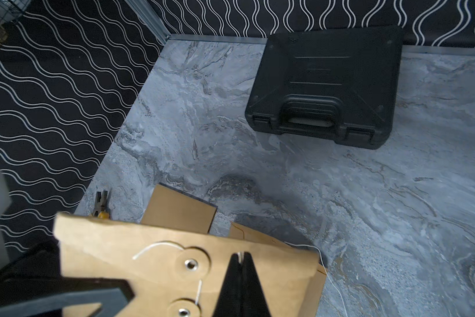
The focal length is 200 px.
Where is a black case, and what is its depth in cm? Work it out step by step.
Pixel: (323, 92)
Edges: (258, 69), (396, 89)
Size in the image = sqrt((396 - 258)**2 + (89 - 69)**2) = 139 px
True size ~ 23.2 cm
Depth = focal length * true size / size in the image = 200 * 23.2 / 139 = 33.4 cm
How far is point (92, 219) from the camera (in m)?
0.123
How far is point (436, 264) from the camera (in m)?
0.261
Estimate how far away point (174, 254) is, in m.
0.129
